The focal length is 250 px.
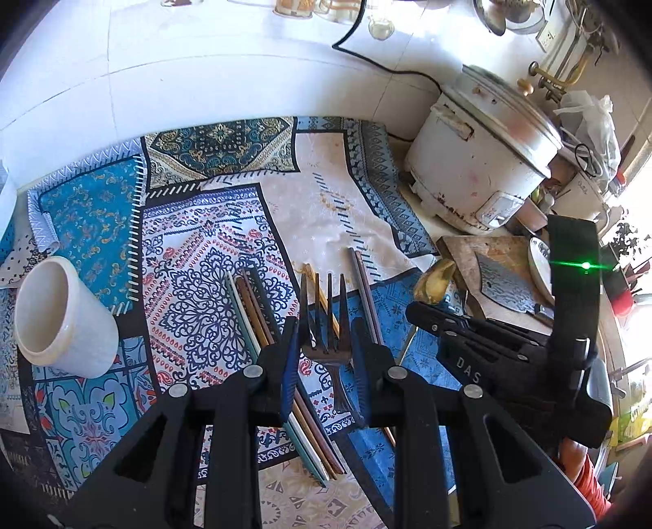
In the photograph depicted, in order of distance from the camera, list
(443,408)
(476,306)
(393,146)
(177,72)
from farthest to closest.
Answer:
1. (393,146)
2. (476,306)
3. (177,72)
4. (443,408)

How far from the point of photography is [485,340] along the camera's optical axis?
12.6cm

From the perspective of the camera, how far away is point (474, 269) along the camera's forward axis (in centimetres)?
35.1

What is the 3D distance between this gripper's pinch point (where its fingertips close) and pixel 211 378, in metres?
0.140

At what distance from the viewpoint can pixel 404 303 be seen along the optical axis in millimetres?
299

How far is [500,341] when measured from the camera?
14.9 cm

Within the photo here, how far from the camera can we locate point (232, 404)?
63 mm

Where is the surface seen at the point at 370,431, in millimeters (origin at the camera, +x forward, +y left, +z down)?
(204, -43, 168)

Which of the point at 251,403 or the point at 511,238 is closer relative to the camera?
the point at 251,403

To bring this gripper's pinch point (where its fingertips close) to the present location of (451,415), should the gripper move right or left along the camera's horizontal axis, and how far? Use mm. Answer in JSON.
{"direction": "right", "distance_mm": 40}

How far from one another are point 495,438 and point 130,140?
43.4cm

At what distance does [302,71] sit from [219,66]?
12.1 centimetres

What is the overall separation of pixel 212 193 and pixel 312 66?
23.3cm

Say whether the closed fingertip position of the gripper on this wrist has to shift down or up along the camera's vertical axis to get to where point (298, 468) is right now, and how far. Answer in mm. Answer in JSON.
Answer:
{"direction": "down", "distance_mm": 151}

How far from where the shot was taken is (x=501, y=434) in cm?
4.6

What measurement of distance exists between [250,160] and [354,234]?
202 mm

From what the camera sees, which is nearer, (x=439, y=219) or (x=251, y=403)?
(x=251, y=403)

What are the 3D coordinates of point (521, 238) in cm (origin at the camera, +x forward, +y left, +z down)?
(48.0, -48.0, -5.9)

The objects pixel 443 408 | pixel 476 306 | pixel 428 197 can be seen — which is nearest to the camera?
pixel 443 408

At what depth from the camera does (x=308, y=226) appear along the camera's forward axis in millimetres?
314

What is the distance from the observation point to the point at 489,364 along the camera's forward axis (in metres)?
0.097

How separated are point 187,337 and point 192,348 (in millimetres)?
12

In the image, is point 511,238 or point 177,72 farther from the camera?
point 511,238

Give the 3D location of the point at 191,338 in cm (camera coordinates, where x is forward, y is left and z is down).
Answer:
(20.6, 12.9, 7.3)

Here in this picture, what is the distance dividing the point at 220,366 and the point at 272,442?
8.5cm

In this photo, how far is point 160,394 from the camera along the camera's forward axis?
16.7cm

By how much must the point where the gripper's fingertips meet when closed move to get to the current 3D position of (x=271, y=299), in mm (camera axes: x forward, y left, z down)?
(122, 56, 4)
